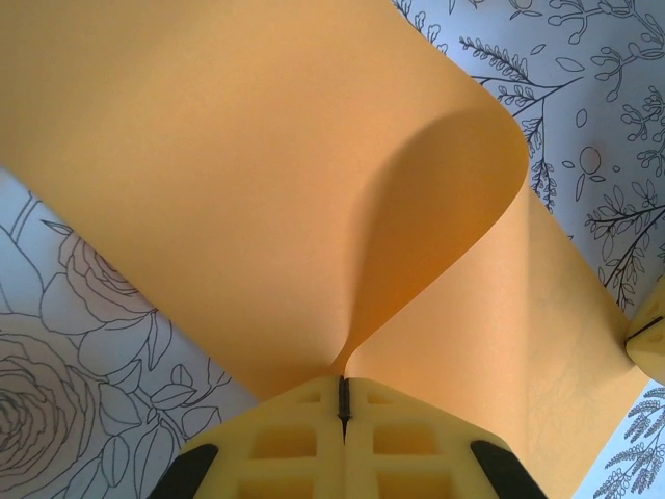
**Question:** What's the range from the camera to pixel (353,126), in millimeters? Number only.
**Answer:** 105

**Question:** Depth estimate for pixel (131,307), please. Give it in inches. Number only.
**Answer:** 3.6

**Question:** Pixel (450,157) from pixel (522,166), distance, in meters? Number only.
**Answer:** 0.022

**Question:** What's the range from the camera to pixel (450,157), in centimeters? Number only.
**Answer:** 11.2

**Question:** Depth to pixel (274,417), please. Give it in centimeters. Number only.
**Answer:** 7.2

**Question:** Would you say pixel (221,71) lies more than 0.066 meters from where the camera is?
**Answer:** yep

